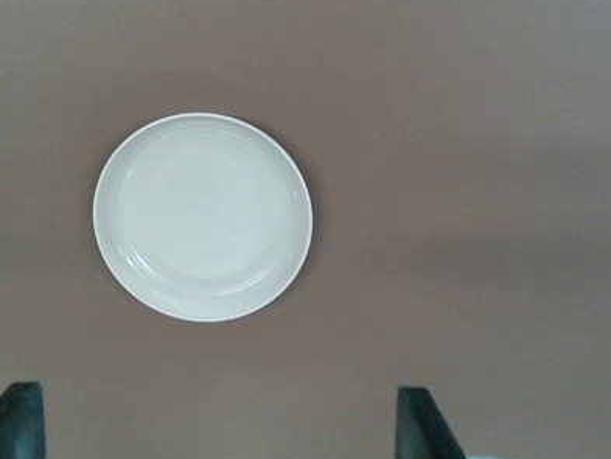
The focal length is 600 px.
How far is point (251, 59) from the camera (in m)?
0.528
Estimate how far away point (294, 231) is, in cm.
55.0
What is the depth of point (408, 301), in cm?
58.0
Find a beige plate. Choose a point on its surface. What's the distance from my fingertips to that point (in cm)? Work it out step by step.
Where the fingertips would meet: pixel (225, 400), depth ≈ 16.4 cm
Beige plate: pixel (202, 217), depth ≈ 56.4 cm
Ahead = object depth - fingertip depth = 56.4 - 16.4 = 40.0 cm
Right of the fingertips ≈ -4.7 cm
Down from the fingertips ≈ -2.6 cm
Distance = √(ahead² + right² + down²) = √(40.0² + (-4.7)² + (-2.6)²) = 40.4 cm
